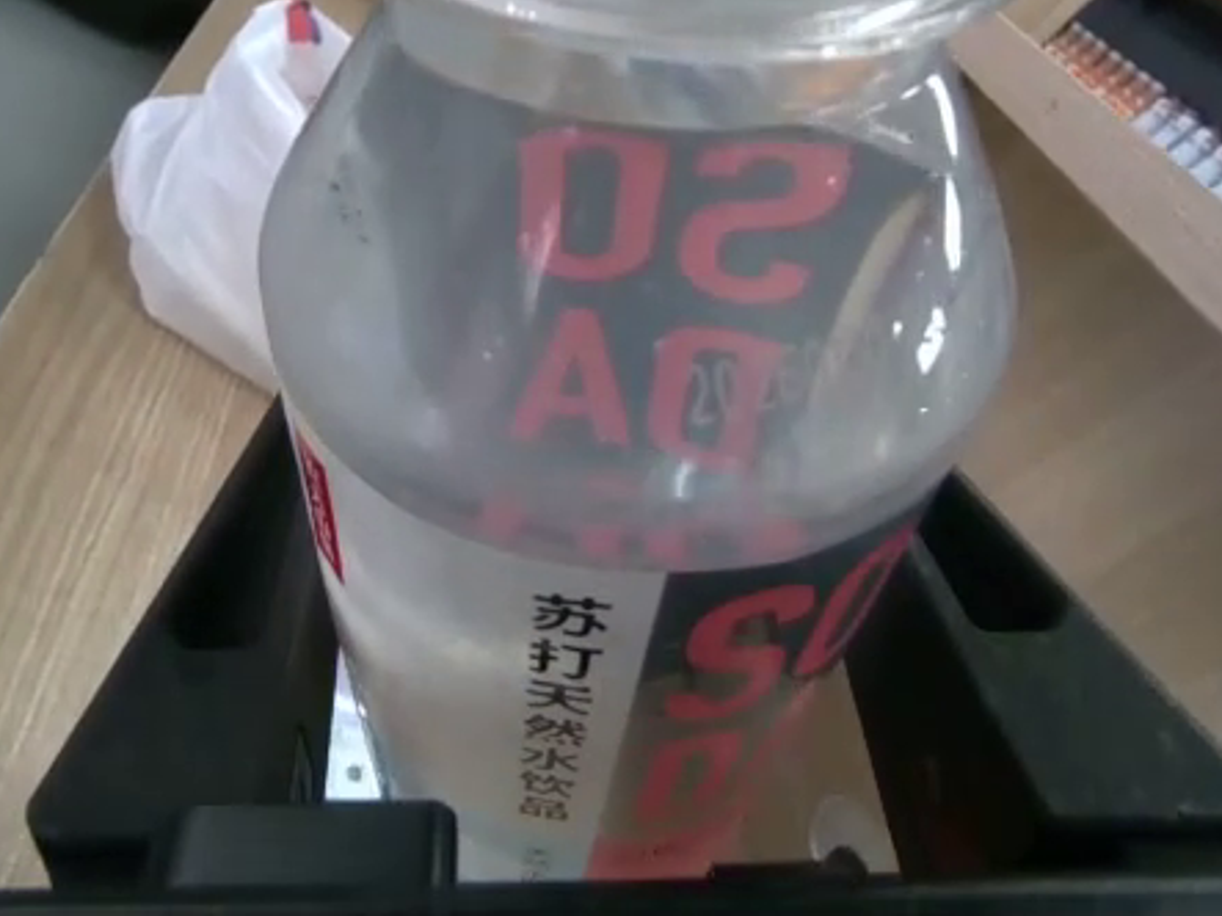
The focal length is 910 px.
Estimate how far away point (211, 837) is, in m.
0.062
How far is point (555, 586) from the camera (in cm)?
6.9
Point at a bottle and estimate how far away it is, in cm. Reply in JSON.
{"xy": [564, 379], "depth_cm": 6.3}
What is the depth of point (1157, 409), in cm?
33.2
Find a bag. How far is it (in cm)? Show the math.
Location: (202, 144)
Edges: (179, 334), (244, 27)
Size in pixels = √((244 - 179)² + (334 - 27)²) = 314 px
Physical size ≈ 12.1 cm
Distance from the camera = focal length · physical size / size in pixels = 910 · 12.1 / 314 = 35.1 cm
